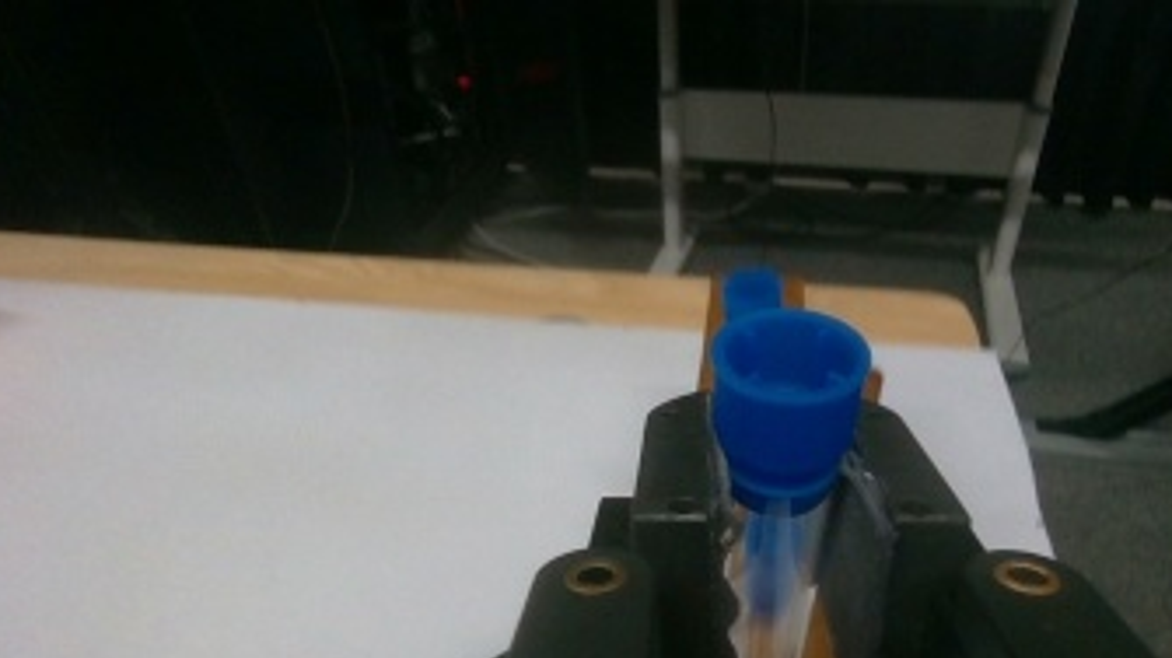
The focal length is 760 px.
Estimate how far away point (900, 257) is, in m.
1.83
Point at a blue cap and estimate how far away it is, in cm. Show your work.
Location: (792, 358)
Edges: (784, 501), (794, 313)
Span in pixels = √((794 − 784)² + (501 − 313)²) = 188 px
Real span ≈ 2.1 cm
Depth = focal length × real span / span in pixels = 760 × 2.1 / 188 = 8.5 cm
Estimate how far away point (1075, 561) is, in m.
1.11
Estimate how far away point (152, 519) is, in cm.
31.2
